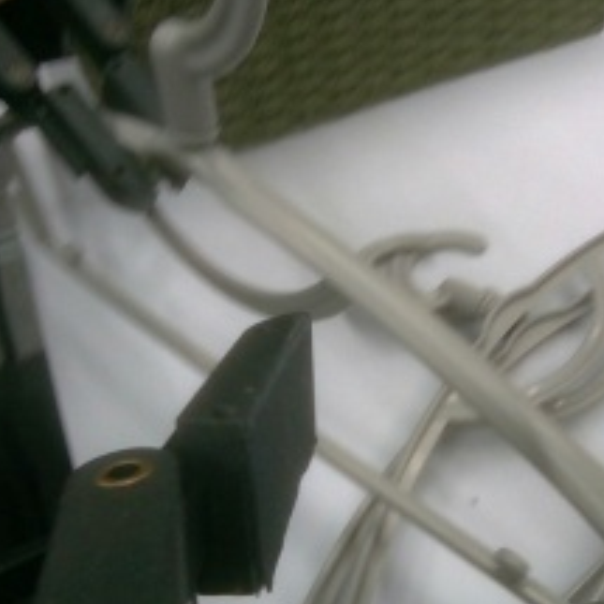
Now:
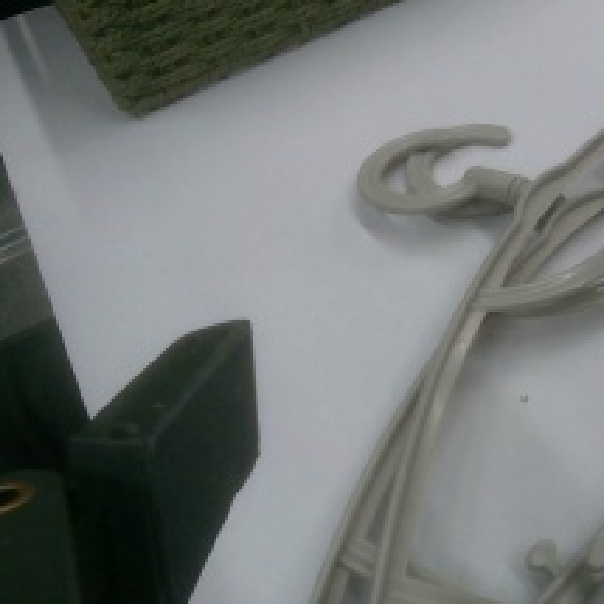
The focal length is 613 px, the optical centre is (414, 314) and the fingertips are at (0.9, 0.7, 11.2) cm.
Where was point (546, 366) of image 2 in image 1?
[497, 473]
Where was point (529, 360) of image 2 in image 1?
[482, 468]
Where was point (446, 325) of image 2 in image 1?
[414, 424]
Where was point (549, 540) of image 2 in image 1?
out of view
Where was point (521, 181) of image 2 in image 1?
[491, 296]
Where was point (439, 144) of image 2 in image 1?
[422, 246]
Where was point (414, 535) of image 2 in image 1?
out of view
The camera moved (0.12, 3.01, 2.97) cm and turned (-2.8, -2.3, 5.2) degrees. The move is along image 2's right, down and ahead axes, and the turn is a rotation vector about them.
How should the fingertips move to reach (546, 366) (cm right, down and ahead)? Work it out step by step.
In image 1: (497, 473)
Lens distortion: small
Corrected for the turn = (497, 473) rotated by (2.8, 2.3, -5.2) degrees = (534, 433)
Disparity in y = 433 - 366 = 67 px
Pixels from centre = 433 - 314 = 119 px
Depth = (focal length · move down - pixels from centre · move ahead) / disparity = (613 · 3.01 - 119 · 2.97) / 67 = (1845.13 - 353.43) / 67 = 1491.7 / 67 = 22.3 cm
Right of the camera = (x - centre x) · depth / focal length = (546 - 414) · 22.3 / 613 = 4.8 cm
Down from the camera = (y - centre y) · depth / focal length = (366 - 314) · 22.3 / 613 = 1.9 cm
From the fingertips = (right, down, depth) - fingertips = (4.8, 1.9, 22.3) - (0.9, 0.7, 11.2) = (3.9, 1.2, 11.1) cm
Is that point where the fingertips would close? no
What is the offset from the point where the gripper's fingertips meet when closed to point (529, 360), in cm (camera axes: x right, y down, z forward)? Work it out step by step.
In image 1: (482, 468)
Lens distortion: small
Corrected for the turn = (482, 468) rotated by (2.8, 2.3, -5.2) degrees = (518, 429)
Disparity in y = 429 - 360 = 69 px
Pixels from centre = 429 - 314 = 115 px
Depth = (focal length · move down - pixels from centre · move ahead) / disparity = (613 · 3.01 - 115 · 2.97) / 69 = (1845.13 - 341.55) / 69 = 1503.58 / 69 = 21.8 cm
Right of the camera = (x - centre x) · depth / focal length = (529 - 414) · 21.8 / 613 = 4.1 cm
Down from the camera = (y - centre y) · depth / focal length = (360 - 314) · 21.8 / 613 = 1.6 cm
From the fingertips = (right, down, depth) - fingertips = (4.1, 1.6, 21.8) - (0.9, 0.7, 11.2) = (3.2, 0.9, 10.6) cm
Is that point where the fingertips would close? no
